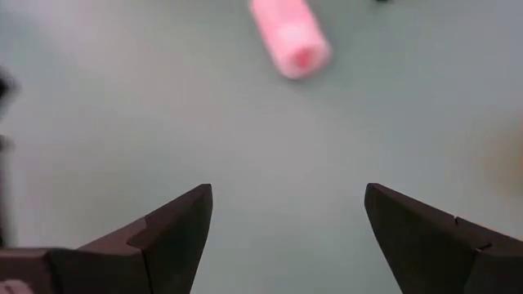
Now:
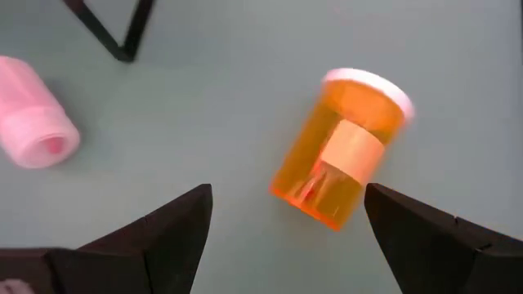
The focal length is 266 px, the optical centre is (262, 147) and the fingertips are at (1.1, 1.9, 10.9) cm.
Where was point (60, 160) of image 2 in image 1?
[310, 74]
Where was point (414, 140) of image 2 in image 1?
out of view
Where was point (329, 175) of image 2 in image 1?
out of view
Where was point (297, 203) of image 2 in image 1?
out of view
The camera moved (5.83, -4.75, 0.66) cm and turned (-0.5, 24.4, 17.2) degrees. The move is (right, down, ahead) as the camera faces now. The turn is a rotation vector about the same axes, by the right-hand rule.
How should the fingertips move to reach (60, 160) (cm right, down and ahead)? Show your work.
Match in image 1: (310, 74)
Lens distortion: small
With the camera's turn undone = (310, 74) rotated by (0.5, -24.4, -17.2) degrees = (171, 75)
Shift in x = 171 - 60 = 111 px
Pixels from centre = 171 - 262 = -91 px
Depth = (focal length × move right - pixels from centre × move ahead) / shift = (266 × 5.83 - (-91) × 0.66) / 111 = (1550.78 - (-60.06)) / 111 = 1610.84 / 111 = 14.5 cm
Right of the camera ≈ -11.2 cm
Down from the camera ≈ 0.7 cm
From the fingertips = (right, down, depth) - fingertips = (-11.2, 0.7, 14.5) - (1.1, 1.9, 10.9) = (-12.3, -1.2, 3.6) cm
If I closed now, would that point be between the fingertips? no
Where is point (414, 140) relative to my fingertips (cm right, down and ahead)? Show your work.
Match in image 1: out of view, so can't triangulate
Estimated depth ≈ 15.4 cm
Right of the camera = (x - centre x) × depth / focal length = (414 - 262) × 15.4 / 266 = 8.8 cm
Down from the camera = (y - centre y) × depth / focal length = (140 - 147) × 15.4 / 266 = -0.4 cm
From the fingertips = (right, down, depth) - fingertips = (8.8, -0.4, 15.4) - (1.1, 1.9, 10.9) = (7.7, -2.3, 4.5) cm
If I closed now, would that point be between the fingertips? no
